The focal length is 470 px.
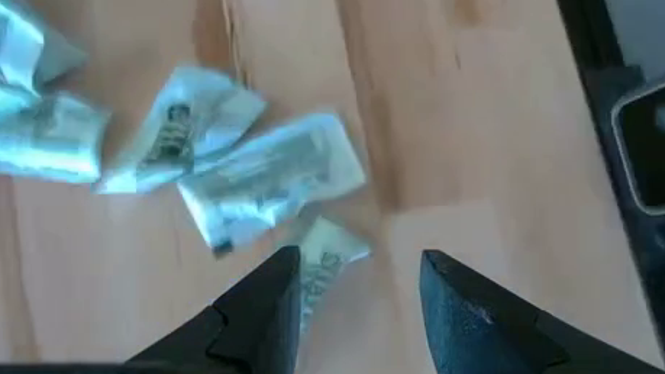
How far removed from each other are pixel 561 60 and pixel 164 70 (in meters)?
0.157

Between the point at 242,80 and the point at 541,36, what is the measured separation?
0.122m

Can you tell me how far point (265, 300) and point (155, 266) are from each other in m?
0.095

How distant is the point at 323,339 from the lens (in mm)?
161

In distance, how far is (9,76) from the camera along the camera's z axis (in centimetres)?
15.4

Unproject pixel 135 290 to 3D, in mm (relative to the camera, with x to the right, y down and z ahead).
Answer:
(-67, 35, 157)

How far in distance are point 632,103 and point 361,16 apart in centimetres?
10.4

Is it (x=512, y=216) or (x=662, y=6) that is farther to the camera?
(x=662, y=6)

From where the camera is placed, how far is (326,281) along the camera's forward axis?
15.5 cm

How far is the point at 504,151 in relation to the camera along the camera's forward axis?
0.596ft

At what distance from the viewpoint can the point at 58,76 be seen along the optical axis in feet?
0.552

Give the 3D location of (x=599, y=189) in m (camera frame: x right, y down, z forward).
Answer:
(0.103, 0.001, 0.182)

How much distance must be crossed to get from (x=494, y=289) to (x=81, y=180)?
0.463 ft

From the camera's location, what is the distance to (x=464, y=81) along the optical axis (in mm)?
186

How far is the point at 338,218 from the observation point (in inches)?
6.69

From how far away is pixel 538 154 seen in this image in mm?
183

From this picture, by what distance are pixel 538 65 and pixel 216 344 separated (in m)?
0.175

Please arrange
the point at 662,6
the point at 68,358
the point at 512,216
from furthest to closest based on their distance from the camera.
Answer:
1. the point at 662,6
2. the point at 512,216
3. the point at 68,358

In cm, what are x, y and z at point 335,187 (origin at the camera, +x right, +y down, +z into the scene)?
(0.1, 0.0, 17.1)

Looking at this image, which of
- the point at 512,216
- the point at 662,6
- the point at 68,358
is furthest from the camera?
the point at 662,6

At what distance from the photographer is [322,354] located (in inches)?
6.29

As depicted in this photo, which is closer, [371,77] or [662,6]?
[371,77]
